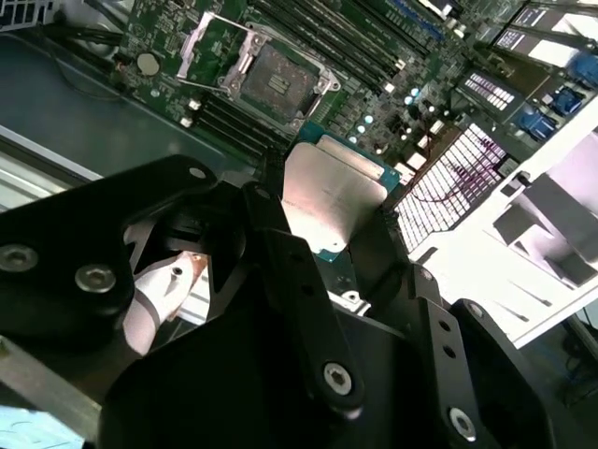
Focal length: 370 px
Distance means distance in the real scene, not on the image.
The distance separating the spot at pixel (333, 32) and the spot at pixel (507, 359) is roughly 31 centimetres.
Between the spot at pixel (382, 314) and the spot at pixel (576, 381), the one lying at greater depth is the spot at pixel (576, 381).
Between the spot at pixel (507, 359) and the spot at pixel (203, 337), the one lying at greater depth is the spot at pixel (507, 359).
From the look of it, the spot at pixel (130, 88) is 36 centimetres from the camera.
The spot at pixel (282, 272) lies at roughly 8 centimetres from the camera.
